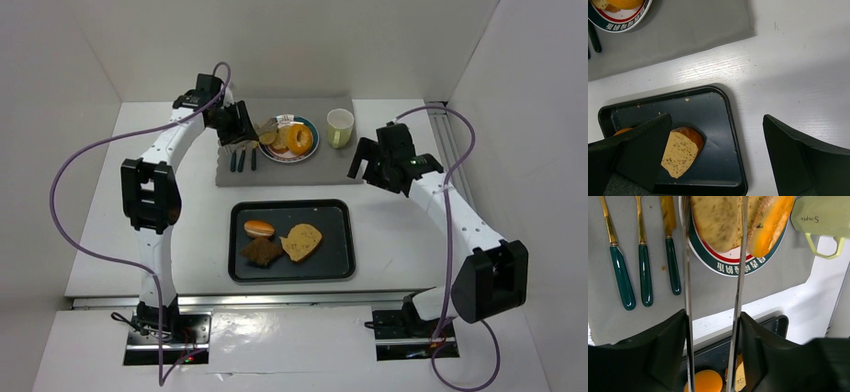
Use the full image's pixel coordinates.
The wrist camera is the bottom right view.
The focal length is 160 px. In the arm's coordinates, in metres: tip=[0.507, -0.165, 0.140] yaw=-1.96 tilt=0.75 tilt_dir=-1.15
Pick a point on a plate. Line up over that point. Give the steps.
Plate: pixel (727, 265)
Going straight down, the gripper lands at: (676, 284)
Offset right in the image ~ 0.082 m
Offset up in the image ~ 0.022 m
Image right, in the arm's axes = (cos(yaw), sin(yaw)) = (cos(-1.96), sin(-1.96)) = (-0.379, -0.925)
Image up, in the arm's axes = (-sin(yaw), cos(yaw)) = (0.925, -0.379)
Move = offset right * image right + offset up * image up = 0.082 * (-0.379, -0.925) + 0.022 * (0.925, -0.379) = (-0.011, -0.084) m
Target = tip + move = (0.507, -0.165) + (-0.011, -0.084) = (0.496, -0.249) m
Length of the move = sqrt((-0.011)**2 + (-0.084)**2) = 0.085 m
Lined up before moving (within 0.02 m)? 0.085 >= 0.02, so no
